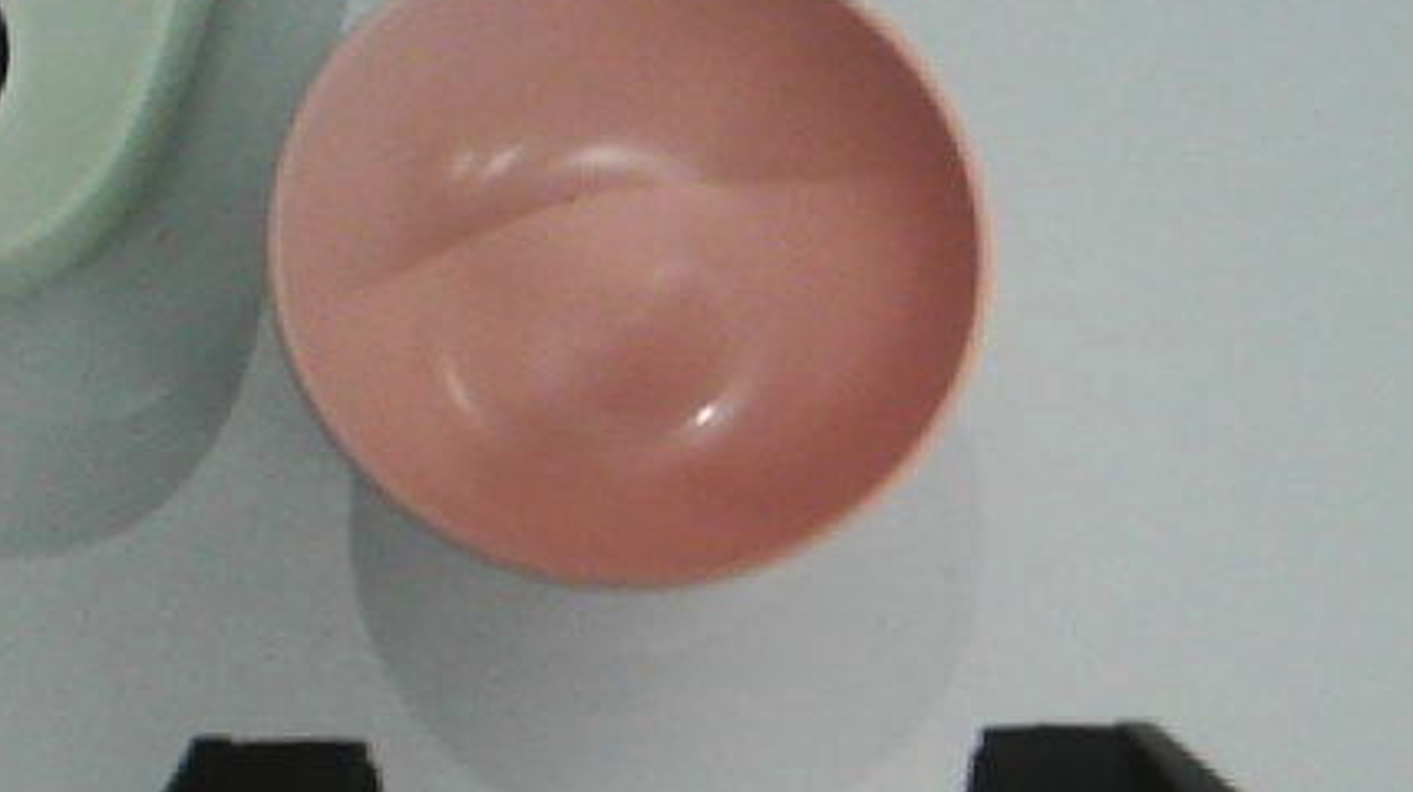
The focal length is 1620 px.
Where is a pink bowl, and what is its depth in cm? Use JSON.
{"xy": [628, 222], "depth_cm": 35.5}
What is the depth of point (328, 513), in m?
0.346
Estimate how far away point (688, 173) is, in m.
0.357
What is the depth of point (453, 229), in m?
0.342
